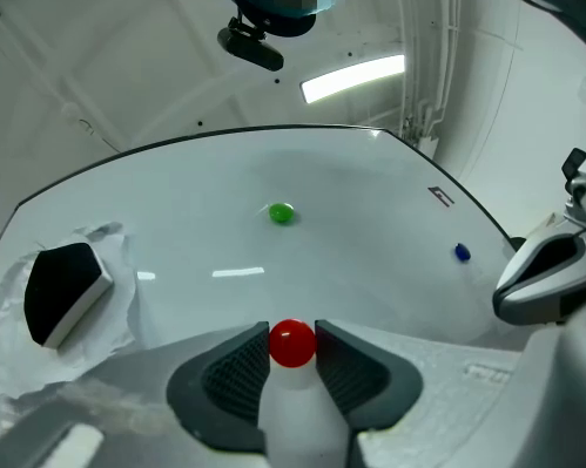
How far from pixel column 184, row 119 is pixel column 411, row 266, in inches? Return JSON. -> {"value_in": 99.5}
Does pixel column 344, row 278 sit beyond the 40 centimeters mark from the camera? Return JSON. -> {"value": false}
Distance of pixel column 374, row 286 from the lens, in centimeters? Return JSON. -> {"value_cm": 17.1}
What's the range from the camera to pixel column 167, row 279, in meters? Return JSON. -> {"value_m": 0.147}
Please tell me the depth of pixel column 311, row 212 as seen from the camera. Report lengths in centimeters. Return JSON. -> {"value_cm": 22.5}
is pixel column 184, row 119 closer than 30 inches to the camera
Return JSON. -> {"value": false}
